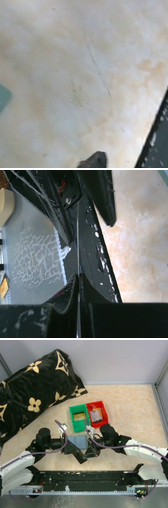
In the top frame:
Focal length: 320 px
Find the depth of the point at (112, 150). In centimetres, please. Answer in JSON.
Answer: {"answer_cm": 30.4}
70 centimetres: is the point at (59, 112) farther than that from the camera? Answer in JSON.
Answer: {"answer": false}
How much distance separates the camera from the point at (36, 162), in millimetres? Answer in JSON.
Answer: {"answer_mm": 257}
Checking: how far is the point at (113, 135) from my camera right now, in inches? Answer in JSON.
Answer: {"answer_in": 12.3}
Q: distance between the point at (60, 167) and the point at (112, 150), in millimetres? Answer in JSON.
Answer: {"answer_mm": 61}
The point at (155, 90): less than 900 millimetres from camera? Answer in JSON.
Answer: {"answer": true}
